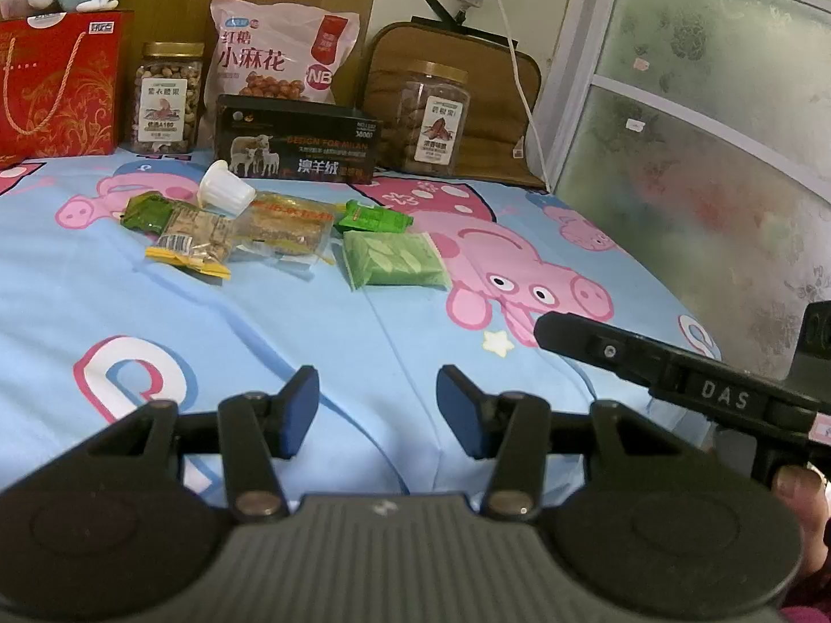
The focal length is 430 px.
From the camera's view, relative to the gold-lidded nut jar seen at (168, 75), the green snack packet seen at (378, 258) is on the right.
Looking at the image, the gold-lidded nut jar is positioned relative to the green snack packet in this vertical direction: up.
